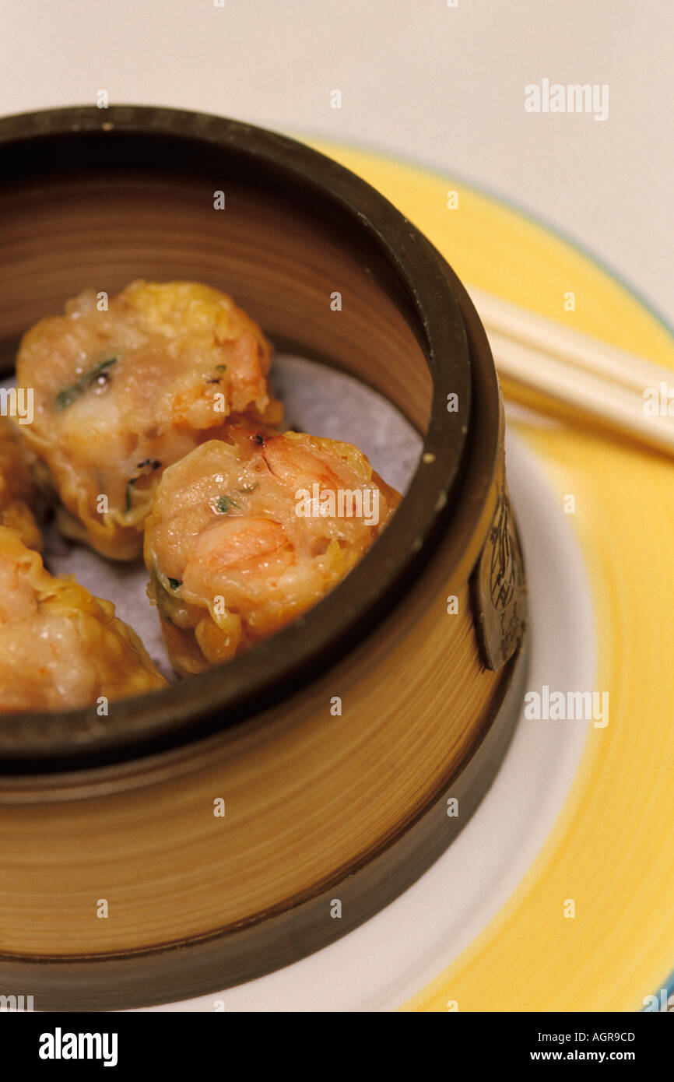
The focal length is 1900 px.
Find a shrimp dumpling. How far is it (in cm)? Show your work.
Location: (135, 397)
Edges: (57, 523), (222, 293)
Apparent span = sqrt((222 - 57)^2 + (523 - 293)^2) = 283 px
Real span ≈ 4.3 cm
Distance from the camera = focal length * real span / apparent span = 1900 * 4.3 / 283 = 28.9 cm
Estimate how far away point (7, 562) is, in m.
0.26
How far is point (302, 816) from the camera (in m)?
0.24
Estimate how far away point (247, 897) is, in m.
0.25
